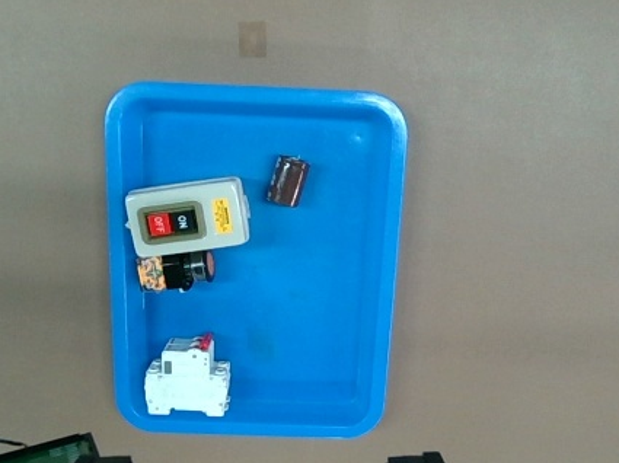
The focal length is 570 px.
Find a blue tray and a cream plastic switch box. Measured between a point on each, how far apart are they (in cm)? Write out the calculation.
Blue tray: pixel (296, 307), depth ~ 56.1 cm
Cream plastic switch box: pixel (185, 217), depth ~ 48.2 cm
Offset in the image plane ~ 12.5 cm
Depth offset = 56.1 - 48.2 = 7.9 cm
Total distance = sqrt(offset in the image plane**2 + depth offset**2) = sqrt(12.5**2 + 7.9**2) = 14.8 cm
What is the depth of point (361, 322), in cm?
56.2
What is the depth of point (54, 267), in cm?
54.8
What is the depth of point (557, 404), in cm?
59.1
